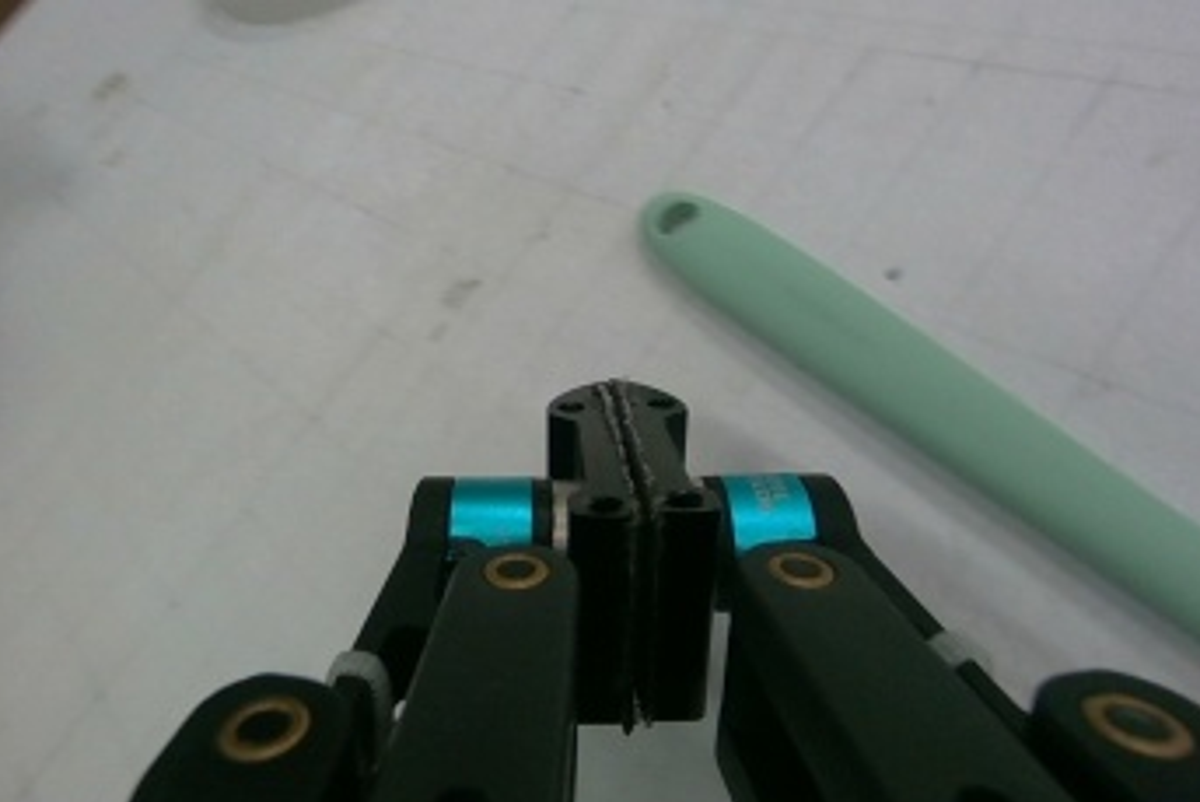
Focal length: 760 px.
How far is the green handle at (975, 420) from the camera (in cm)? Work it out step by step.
True span ≈ 1.2 cm
Endpoints: (946, 464), (999, 386)
Span in pixels = sqrt((999 - 946)^2 + (464 - 386)^2) = 94 px
Depth = focal length * true span / span in pixels = 760 * 1.2 / 94 = 9.7 cm
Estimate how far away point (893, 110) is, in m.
0.13
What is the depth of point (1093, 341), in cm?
10.2
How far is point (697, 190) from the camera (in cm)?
14.4
